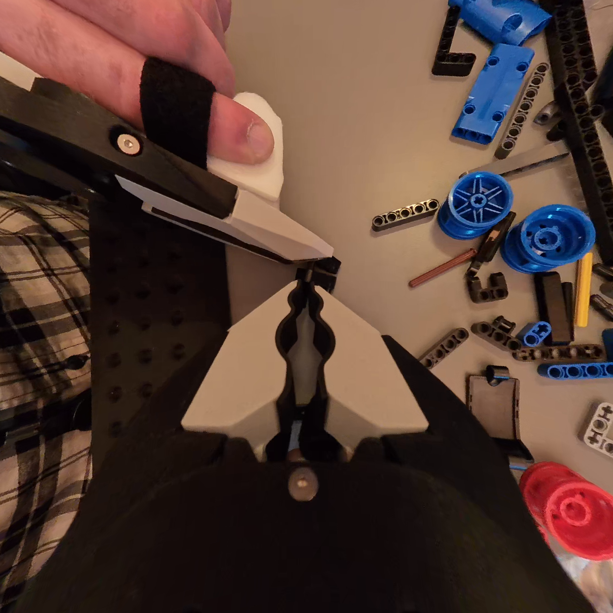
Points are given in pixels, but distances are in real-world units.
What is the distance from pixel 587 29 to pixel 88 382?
384 millimetres

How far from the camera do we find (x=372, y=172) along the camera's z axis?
6.65 inches

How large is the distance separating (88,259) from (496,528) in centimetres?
30.5

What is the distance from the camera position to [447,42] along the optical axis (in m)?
0.159

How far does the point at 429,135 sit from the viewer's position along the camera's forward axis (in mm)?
164

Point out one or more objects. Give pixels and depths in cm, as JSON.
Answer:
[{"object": "thin pin", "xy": [309, 274], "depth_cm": 15.7}, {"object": "yellow axle", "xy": [582, 288], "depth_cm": 13.5}, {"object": "blue panel", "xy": [494, 93], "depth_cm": 15.1}, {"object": "black connector", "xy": [328, 269], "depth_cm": 16.0}, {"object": "red wheel", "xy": [574, 513], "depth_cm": 11.9}, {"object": "black perforated board", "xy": [143, 298], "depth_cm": 16.9}]

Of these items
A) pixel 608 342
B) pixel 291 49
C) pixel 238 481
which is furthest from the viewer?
pixel 291 49

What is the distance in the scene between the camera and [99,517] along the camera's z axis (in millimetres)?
48

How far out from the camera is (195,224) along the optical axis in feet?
0.460

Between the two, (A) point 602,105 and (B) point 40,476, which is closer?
(A) point 602,105

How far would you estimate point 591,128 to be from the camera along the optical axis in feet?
0.438

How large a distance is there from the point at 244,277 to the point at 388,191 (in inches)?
4.37

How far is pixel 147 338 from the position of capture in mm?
166

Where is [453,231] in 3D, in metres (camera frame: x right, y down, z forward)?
(0.085, -0.043, 0.149)

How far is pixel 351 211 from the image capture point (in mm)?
169

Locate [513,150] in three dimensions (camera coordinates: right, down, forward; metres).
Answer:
(0.123, -0.093, 0.153)

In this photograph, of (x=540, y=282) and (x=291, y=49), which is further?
(x=291, y=49)
